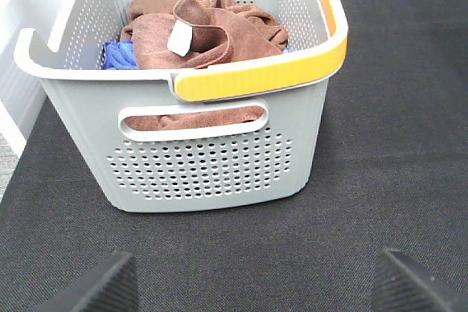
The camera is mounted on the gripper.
approach-axis distance from the jaw tips to the grey basket located at (199, 169):
0.248 m
the towel located at (231, 39) distance from viewpoint:
0.428 m
lateral move to align with the towel located at (231, 39):
0.020 m left
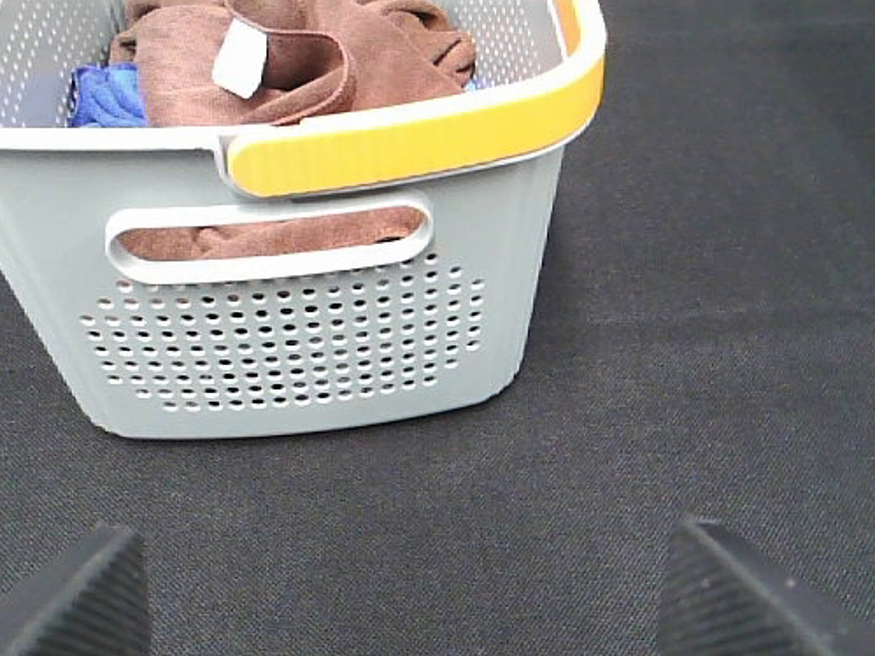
approach-axis distance from the jaw tips to the grey basket located at (302, 344):
0.249 m
the towel located at (337, 72) distance from viewpoint:
0.437 m
lateral move to align with the grey basket located at (302, 344):
0.039 m left
